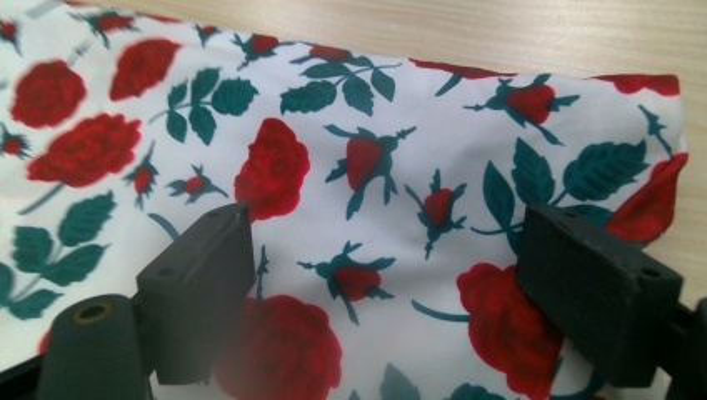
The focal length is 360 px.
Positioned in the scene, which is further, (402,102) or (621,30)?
(621,30)

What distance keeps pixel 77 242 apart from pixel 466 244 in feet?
0.388

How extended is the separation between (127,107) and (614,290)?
159 mm

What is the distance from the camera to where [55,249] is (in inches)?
4.50

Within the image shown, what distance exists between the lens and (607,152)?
9.4cm

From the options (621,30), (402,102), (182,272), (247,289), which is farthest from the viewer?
(621,30)

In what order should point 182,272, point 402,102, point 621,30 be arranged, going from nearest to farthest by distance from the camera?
point 182,272 < point 402,102 < point 621,30

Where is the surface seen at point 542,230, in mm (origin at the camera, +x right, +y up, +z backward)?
(42, -7, -79)

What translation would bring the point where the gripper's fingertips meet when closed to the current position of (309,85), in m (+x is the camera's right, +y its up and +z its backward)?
(-0.023, 0.043, -0.004)

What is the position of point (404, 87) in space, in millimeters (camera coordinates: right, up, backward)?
(16, 34, -110)

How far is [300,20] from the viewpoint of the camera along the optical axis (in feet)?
0.528

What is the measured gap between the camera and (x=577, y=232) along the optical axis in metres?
0.073

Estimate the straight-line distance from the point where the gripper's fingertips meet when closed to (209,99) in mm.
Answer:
71

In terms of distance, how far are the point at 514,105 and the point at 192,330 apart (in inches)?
3.73

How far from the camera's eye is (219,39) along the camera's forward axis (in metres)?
0.146

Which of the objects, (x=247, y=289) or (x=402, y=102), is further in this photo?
(x=402, y=102)

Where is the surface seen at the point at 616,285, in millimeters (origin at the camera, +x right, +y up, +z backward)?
(46, -15, -63)

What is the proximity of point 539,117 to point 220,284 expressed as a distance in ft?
0.297

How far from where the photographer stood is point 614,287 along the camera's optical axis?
64 mm

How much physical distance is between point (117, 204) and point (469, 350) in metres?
0.115

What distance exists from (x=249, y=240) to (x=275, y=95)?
5.1cm

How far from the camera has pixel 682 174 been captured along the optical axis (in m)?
0.108

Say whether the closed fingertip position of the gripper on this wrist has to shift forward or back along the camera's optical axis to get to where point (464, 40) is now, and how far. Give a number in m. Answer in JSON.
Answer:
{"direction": "forward", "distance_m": 0.038}

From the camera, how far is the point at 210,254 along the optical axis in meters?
0.071

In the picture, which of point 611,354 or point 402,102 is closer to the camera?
point 611,354

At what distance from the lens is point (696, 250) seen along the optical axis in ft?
0.338

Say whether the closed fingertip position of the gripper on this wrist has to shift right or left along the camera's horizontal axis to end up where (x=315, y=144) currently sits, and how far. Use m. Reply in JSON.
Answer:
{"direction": "left", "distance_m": 0.019}
